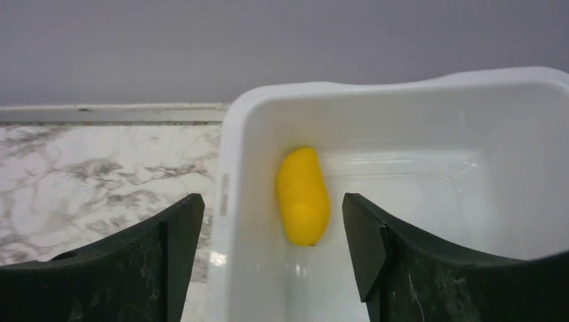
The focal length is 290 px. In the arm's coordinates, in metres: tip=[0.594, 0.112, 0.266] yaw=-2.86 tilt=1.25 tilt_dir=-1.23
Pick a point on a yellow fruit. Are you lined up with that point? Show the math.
Yellow fruit: at (301, 188)
Spot straight below the gripper: (309, 240)
Offset right in the image ≈ -0.006 m
Offset up in the image ≈ 0.059 m
Image right, in the arm's axes = (cos(yaw), sin(yaw)) = (cos(-2.86), sin(-2.86)) = (-0.961, -0.278)
Image up, in the arm's axes = (-sin(yaw), cos(yaw)) = (0.278, -0.961)
Move = offset right × image right + offset up × image up = -0.006 × (-0.961, -0.278) + 0.059 × (0.278, -0.961) = (0.022, -0.055) m
New position = tip + move = (0.594, 0.112) + (0.022, -0.055) = (0.616, 0.057) m
Length of the move = √(0.022² + (-0.055)²) = 0.059 m
Lined up (within 0.02 m)? 0.059 ≥ 0.02, so no
